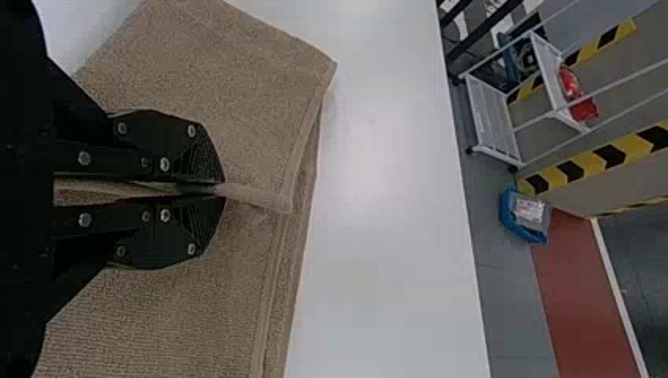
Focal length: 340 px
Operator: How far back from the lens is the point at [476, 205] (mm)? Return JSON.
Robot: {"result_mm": 1809}
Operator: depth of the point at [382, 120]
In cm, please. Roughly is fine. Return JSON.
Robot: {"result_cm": 42}
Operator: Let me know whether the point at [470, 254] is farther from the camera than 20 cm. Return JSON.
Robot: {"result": true}
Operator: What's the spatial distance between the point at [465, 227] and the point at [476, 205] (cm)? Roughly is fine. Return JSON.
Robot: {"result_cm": 150}
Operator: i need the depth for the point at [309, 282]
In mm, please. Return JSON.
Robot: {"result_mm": 291}
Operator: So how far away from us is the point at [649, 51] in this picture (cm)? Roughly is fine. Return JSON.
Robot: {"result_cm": 165}
